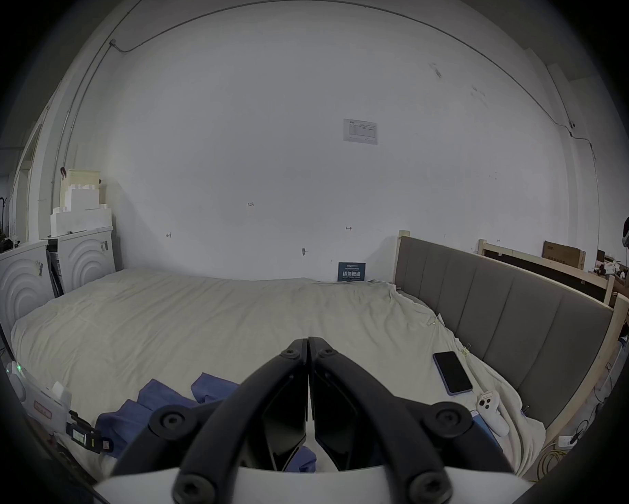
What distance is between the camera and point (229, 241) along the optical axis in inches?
45.94

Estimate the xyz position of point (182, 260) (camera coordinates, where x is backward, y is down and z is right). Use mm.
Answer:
(-1176, 60, -933)

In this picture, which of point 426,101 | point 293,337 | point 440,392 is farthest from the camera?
point 426,101

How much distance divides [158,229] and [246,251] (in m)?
0.736

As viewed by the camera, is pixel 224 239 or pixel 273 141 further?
pixel 224 239

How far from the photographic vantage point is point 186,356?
1.412 ft

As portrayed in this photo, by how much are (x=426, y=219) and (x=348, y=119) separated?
0.837 meters

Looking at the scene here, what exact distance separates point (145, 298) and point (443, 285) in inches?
52.80

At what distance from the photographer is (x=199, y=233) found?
3.773ft

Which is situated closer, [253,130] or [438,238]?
[253,130]

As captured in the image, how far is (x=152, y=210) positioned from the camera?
1098 millimetres

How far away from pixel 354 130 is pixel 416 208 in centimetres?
65.2

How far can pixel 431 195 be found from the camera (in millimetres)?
1160

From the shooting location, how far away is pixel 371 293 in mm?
964

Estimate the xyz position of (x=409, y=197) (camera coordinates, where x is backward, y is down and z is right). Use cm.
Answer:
(-116.0, -36.3, 62.6)

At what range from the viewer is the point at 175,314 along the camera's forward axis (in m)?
0.631

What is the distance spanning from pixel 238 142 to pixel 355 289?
1.142 meters

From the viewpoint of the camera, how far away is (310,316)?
74.0cm

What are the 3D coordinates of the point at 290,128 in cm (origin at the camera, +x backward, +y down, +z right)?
(-105.3, -76.8, -14.8)

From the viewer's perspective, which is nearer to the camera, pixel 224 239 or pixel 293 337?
pixel 293 337

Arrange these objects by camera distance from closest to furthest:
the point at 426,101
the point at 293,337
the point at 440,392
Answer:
the point at 440,392 < the point at 293,337 < the point at 426,101

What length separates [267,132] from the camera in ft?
3.447

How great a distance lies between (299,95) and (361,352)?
4.666 feet
